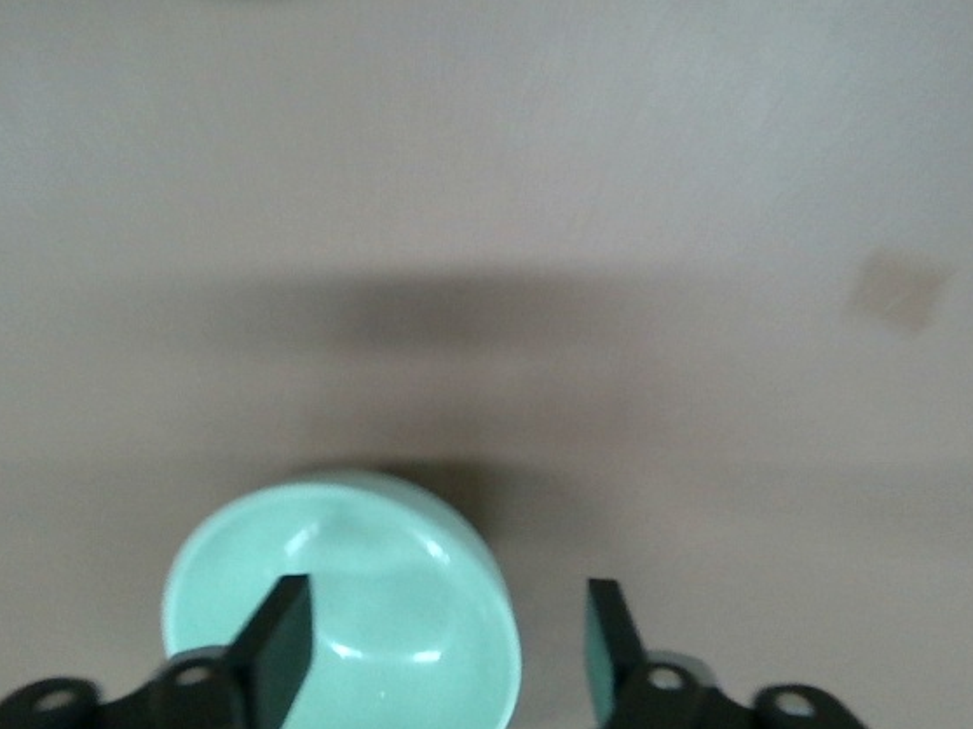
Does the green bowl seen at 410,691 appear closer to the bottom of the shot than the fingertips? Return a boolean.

True.

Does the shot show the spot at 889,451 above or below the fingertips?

Above.

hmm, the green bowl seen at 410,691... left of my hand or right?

Left.

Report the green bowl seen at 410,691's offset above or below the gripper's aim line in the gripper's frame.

Down by 0.091 meters.

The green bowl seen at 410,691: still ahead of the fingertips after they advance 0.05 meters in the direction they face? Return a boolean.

True

